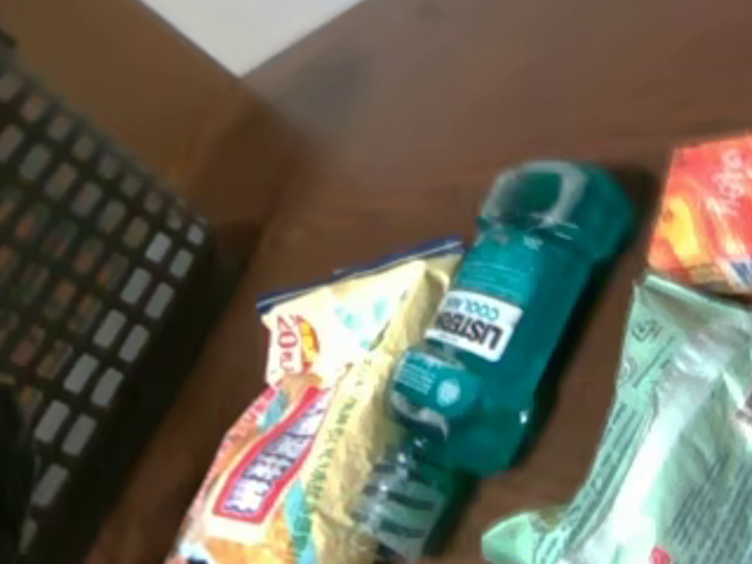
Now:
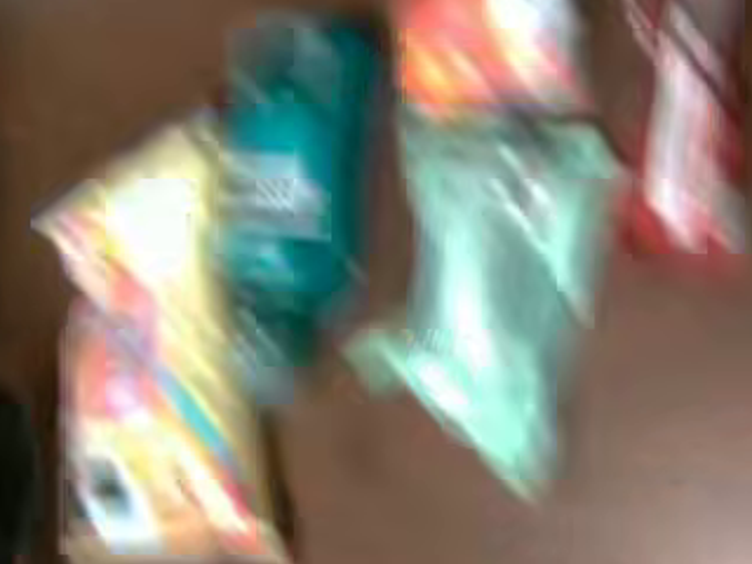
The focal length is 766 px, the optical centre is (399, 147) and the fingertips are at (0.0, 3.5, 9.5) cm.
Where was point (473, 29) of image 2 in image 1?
[750, 190]
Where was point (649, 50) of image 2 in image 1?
out of view
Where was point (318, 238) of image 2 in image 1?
[506, 396]
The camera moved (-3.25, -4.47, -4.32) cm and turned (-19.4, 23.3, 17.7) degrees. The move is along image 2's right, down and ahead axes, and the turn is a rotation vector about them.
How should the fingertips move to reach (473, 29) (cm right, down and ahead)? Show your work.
In image 1: (750, 190)
Lens distortion: small
Corrected for the turn = (750, 190) rotated by (19.4, -23.3, -17.7) degrees = (385, -126)
Shift in y = -126 - 29 = -155 px
Pixels from centre = -126 - 147 = -273 px
Depth = (focal length * move down - pixels from centre * move ahead) / shift = (766 * (-4.47) - (-273) * (-4.32)) / (-155) = (-3424.02 - 1179.36) / (-155) = -4603.38 / (-155) = 29.7 cm
Right of the camera = (x - centre x) * depth / focal length = (473 - 399) * 29.7 / 766 = 2.9 cm
Down from the camera = (y - centre y) * depth / focal length = (29 - 147) * 29.7 / 766 = -4.6 cm
Offset = (right, down, depth) - fingertips = (2.9, -4.6, 29.7) - (0.0, 3.5, 9.5) = (2.9, -8.1, 20.2) cm
Between the fingers? no
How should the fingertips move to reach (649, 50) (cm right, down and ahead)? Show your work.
In image 1: out of view, so can't triangulate
Depth by eye: about 27.2 cm
Right of the camera = (x - centre x) * depth / focal length = (649 - 399) * 27.2 / 766 = 8.9 cm
Down from the camera = (y - centre y) * depth / focal length = (50 - 147) * 27.2 / 766 = -3.4 cm
Offset = (right, down, depth) - fingertips = (8.9, -3.4, 27.2) - (0.0, 3.5, 9.5) = (8.9, -6.9, 17.7) cm
Between the fingers? no
